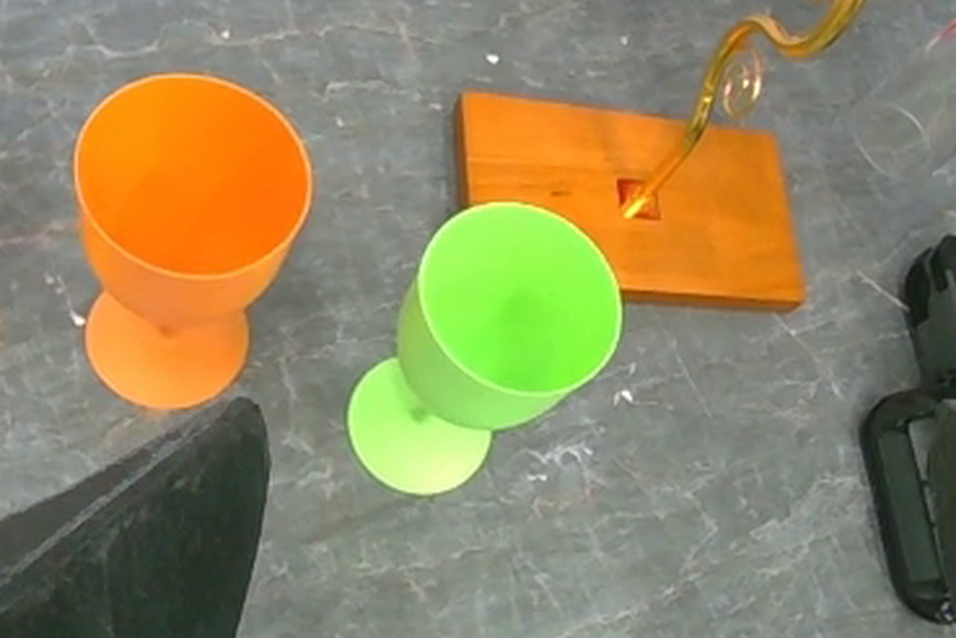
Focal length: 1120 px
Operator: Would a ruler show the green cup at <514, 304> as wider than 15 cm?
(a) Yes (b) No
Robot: (b) No
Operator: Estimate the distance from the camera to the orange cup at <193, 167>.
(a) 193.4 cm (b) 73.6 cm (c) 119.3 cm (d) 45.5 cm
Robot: (d) 45.5 cm
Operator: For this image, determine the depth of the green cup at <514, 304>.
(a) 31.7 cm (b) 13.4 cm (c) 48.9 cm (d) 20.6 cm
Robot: (c) 48.9 cm
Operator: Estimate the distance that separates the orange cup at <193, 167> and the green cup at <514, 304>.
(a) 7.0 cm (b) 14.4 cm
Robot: (b) 14.4 cm
